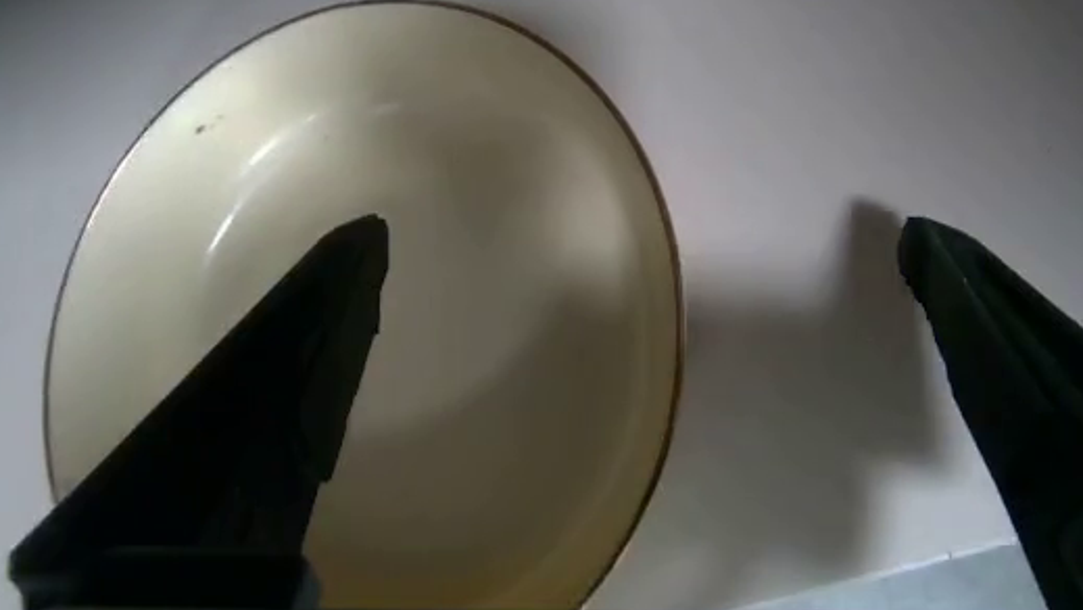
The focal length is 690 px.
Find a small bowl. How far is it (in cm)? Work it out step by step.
Location: (414, 274)
Endpoints: (103, 194), (673, 411)
Size in pixels = sqrt((673 - 103)^2 + (411 - 194)^2) = 610 px
Physical size ≈ 14.7 cm
Depth = focal length * physical size / size in pixels = 690 * 14.7 / 610 = 16.6 cm
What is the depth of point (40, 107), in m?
0.25
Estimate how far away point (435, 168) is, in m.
0.18
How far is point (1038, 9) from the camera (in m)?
0.16
